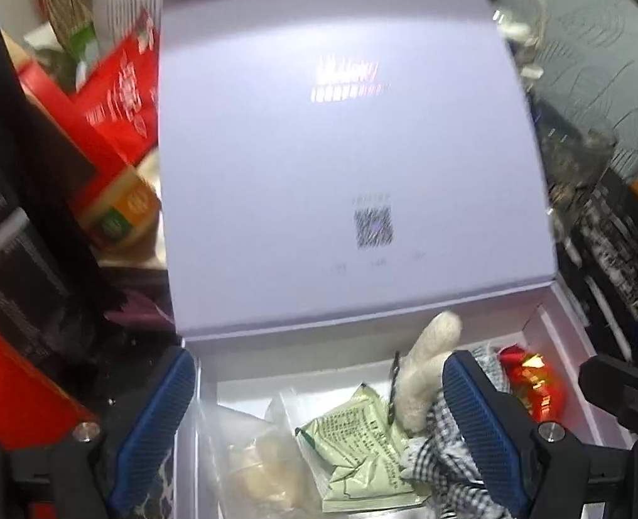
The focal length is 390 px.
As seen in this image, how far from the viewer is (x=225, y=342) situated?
0.201 m

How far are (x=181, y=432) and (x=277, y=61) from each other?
20.6 centimetres

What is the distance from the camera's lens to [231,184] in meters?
0.198

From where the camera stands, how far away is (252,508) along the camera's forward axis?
0.180m

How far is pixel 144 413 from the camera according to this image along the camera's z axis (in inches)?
3.12

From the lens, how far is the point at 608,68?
0.384 metres

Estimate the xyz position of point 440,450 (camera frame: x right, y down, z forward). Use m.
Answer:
(0.055, 0.087, 0.155)

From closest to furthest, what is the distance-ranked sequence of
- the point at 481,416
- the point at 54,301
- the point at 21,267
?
1. the point at 481,416
2. the point at 21,267
3. the point at 54,301

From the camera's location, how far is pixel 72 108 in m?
0.160

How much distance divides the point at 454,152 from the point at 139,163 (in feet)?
0.733

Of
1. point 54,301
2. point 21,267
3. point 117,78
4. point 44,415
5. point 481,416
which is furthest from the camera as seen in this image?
point 117,78

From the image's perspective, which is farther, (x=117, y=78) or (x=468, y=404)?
(x=117, y=78)

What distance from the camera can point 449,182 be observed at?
0.200m

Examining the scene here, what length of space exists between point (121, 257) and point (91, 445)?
0.577 feet

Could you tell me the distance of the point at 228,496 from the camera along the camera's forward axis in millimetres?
182

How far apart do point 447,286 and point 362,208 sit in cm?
6.2

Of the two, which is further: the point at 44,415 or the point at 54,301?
the point at 54,301

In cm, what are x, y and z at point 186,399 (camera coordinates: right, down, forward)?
(-4.0, 4.2, 10.6)

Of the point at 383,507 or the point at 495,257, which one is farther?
the point at 495,257

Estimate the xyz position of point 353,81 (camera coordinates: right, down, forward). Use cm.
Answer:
(2.0, -10.0, 20.0)

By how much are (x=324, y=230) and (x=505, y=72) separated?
0.508ft

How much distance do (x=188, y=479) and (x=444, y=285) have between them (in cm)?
16.5

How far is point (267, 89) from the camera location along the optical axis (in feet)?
0.654
